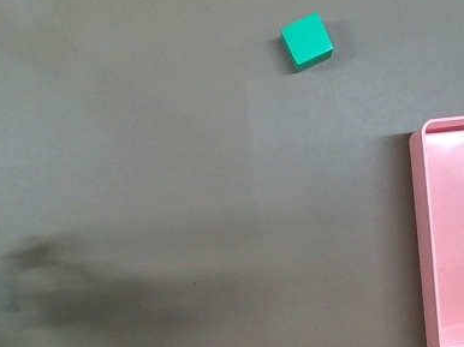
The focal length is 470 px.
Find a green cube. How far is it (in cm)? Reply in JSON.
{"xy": [307, 40], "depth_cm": 55.9}
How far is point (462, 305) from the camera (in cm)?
63.4
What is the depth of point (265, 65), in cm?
61.1
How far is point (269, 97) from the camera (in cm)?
61.4
